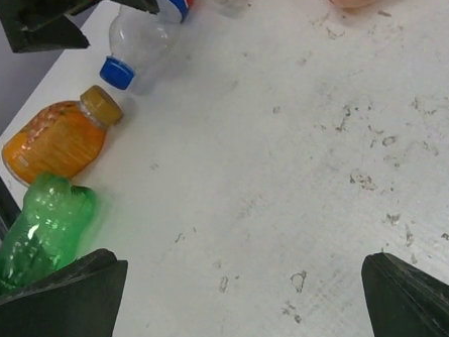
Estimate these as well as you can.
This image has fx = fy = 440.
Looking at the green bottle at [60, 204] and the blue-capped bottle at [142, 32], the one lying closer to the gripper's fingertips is the green bottle.
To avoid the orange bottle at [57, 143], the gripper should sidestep right.
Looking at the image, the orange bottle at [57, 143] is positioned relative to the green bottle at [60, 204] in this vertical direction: up.
